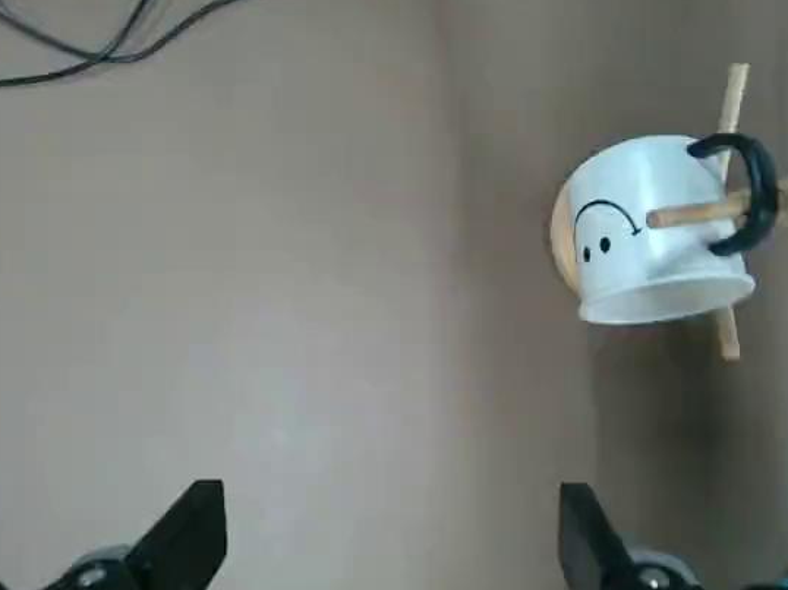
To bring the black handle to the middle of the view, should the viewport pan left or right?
Right
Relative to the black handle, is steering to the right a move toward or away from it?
Toward
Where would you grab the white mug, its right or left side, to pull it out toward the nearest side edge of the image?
Right
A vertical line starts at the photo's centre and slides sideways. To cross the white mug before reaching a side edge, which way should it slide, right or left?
Right
